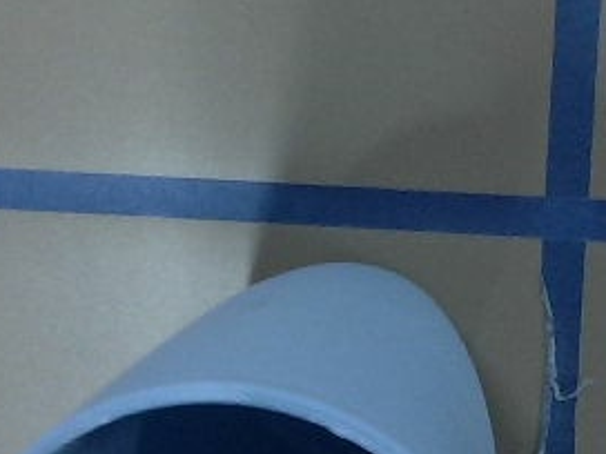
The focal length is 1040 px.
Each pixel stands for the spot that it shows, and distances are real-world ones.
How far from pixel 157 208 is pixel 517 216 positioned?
91mm

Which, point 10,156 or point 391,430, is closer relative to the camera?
point 391,430

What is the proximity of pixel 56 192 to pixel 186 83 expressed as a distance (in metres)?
0.045

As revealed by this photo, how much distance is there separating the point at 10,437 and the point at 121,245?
0.209 ft

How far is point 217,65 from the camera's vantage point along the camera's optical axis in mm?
258

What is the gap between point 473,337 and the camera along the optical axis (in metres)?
0.257

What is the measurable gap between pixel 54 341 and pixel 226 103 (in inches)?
3.04

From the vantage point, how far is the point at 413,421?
166mm

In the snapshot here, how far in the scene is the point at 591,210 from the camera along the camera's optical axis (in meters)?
0.246

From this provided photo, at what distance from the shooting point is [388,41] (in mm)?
247

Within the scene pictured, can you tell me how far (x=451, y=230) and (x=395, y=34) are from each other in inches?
1.96

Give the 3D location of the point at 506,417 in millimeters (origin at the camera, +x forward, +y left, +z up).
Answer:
(263, -52, -48)

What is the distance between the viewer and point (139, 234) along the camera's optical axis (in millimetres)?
269

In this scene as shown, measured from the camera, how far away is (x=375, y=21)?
0.246 m

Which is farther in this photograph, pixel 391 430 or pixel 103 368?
pixel 103 368

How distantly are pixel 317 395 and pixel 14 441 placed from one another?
6.22 inches

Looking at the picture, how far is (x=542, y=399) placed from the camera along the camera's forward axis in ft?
0.851

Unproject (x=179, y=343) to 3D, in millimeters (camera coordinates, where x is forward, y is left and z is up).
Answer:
(188, 21, -20)

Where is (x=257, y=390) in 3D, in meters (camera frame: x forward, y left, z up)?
(0.158, 0.006, -0.024)

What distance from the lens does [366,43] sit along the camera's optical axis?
0.814 ft
